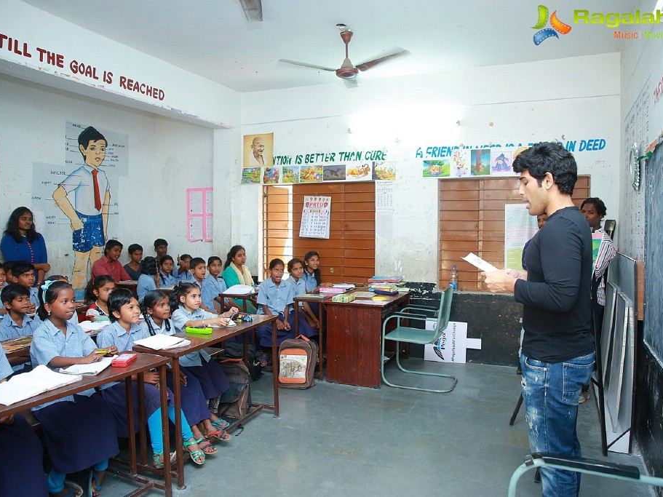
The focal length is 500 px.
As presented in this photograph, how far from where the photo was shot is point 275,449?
3263 mm

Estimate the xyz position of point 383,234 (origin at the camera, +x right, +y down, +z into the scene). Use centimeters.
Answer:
(64, -17, 619)

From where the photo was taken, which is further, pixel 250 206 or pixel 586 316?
pixel 250 206

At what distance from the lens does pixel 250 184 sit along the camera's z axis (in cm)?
685

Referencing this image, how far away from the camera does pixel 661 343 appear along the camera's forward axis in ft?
8.06

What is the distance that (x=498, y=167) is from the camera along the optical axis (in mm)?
5597

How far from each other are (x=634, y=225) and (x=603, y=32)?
1.97m

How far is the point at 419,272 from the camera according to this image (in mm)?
6030

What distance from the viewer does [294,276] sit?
552 cm

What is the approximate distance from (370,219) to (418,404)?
274cm

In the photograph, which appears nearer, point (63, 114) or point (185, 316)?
point (185, 316)

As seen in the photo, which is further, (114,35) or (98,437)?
(114,35)

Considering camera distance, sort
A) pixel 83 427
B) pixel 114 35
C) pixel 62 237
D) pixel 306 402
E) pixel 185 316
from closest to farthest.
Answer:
1. pixel 83 427
2. pixel 185 316
3. pixel 306 402
4. pixel 114 35
5. pixel 62 237

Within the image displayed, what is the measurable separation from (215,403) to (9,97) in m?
4.52

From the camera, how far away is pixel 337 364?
465cm

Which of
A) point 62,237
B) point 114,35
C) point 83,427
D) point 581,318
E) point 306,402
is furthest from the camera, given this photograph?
point 62,237

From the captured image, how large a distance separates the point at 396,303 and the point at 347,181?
6.16ft

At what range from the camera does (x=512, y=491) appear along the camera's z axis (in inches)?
57.9

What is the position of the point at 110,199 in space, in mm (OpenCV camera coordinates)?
(-3037, -672, 6971)

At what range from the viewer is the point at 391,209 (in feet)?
20.1

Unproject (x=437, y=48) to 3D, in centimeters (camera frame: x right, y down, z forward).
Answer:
(108, -204, 514)

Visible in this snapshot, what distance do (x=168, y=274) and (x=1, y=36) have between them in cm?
354

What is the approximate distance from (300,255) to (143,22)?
3282 mm
